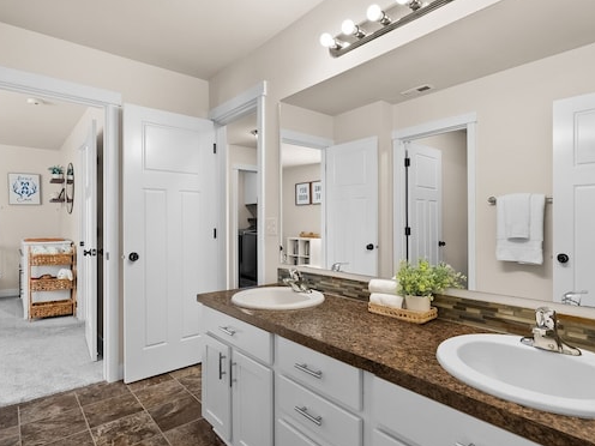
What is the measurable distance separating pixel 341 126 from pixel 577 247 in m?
1.18

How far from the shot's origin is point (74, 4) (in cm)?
208

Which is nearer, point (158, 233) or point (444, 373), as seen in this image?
point (444, 373)

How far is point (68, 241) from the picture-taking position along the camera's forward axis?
479 cm

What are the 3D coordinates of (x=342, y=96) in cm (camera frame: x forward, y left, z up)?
(195, -24, 68)

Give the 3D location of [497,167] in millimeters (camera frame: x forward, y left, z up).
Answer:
(1325, -729, 203)

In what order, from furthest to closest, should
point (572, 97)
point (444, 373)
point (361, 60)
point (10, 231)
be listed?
point (10, 231) → point (361, 60) → point (572, 97) → point (444, 373)

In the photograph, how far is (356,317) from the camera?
1.53m

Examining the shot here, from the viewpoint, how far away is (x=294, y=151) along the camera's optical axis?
2238mm

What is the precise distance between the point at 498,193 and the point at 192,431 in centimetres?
198

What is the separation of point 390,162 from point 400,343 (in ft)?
2.81

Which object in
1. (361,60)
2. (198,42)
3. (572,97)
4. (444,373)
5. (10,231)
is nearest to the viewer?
(444,373)

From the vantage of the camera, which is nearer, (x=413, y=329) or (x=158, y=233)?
(x=413, y=329)

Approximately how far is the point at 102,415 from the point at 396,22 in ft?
8.89

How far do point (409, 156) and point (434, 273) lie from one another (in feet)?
1.74

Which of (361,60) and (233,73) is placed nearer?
(361,60)

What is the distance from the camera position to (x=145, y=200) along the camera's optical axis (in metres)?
2.75

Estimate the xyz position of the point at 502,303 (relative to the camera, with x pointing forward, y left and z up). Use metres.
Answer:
(1.32, -0.75, -0.30)

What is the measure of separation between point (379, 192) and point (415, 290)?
1.71 feet

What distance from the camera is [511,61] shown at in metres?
1.30

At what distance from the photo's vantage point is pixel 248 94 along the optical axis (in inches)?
101

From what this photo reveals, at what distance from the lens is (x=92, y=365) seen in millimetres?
2999

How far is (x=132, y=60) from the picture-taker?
9.18 feet
